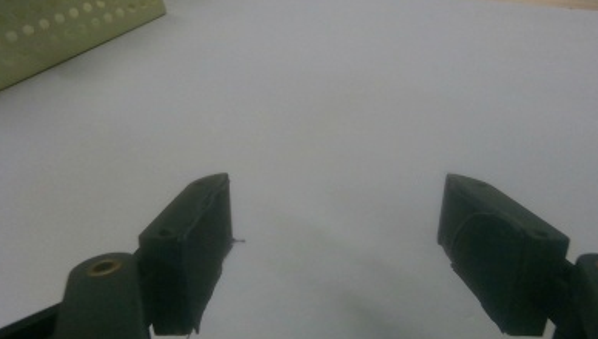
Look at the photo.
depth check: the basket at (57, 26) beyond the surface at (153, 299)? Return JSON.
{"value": true}
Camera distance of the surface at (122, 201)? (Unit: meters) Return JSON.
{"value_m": 0.199}
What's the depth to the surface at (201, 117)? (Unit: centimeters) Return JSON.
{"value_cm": 25.0}
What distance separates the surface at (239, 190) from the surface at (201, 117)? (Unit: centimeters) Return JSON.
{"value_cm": 8.5}
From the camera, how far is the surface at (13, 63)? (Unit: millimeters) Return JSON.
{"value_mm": 321}
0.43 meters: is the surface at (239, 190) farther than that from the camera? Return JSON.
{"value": false}
